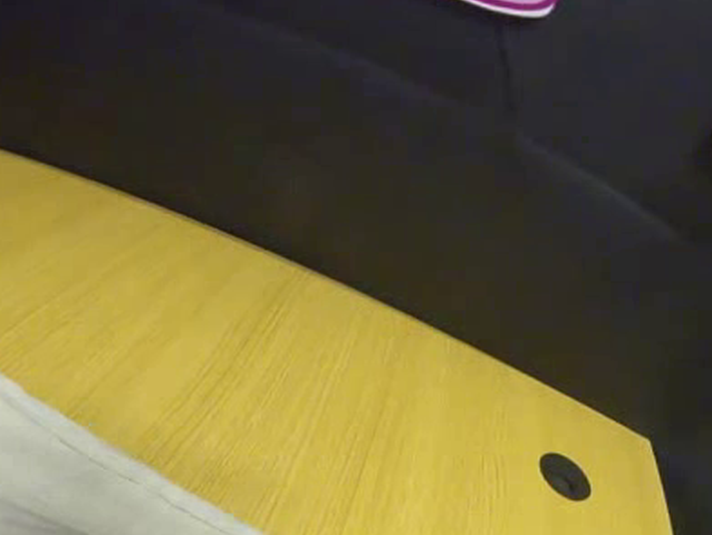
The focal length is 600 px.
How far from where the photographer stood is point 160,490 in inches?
10.40

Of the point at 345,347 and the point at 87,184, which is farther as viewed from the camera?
the point at 87,184

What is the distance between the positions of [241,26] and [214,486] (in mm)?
393

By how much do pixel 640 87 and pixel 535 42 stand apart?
0.086 metres

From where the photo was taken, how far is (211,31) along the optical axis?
0.443 metres

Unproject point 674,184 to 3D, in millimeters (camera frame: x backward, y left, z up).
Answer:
(-422, -259, 91)

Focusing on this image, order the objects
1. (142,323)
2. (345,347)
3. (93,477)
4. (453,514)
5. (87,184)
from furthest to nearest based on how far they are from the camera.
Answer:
1. (87,184)
2. (345,347)
3. (142,323)
4. (453,514)
5. (93,477)

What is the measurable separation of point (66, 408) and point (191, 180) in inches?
12.47

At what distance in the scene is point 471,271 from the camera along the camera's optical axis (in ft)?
1.751

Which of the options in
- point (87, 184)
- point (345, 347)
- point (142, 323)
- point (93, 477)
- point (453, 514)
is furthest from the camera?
point (87, 184)

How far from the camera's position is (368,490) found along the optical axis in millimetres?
339

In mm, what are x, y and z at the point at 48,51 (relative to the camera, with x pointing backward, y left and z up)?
(-481, 281, 260)

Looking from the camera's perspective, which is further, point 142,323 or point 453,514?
point 142,323

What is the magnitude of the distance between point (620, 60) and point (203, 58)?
1.082 ft

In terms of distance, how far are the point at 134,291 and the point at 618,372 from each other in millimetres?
470

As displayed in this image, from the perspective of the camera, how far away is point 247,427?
0.352 metres

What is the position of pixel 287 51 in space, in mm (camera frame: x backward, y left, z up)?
(-444, 48, 202)

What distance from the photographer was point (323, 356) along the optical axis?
1.520 feet

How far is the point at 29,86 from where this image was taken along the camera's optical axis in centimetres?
51.1

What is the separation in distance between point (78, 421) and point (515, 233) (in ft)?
1.260

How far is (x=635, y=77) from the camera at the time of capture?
384mm

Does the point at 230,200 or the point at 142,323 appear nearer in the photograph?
the point at 142,323

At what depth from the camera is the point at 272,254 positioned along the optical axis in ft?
1.959
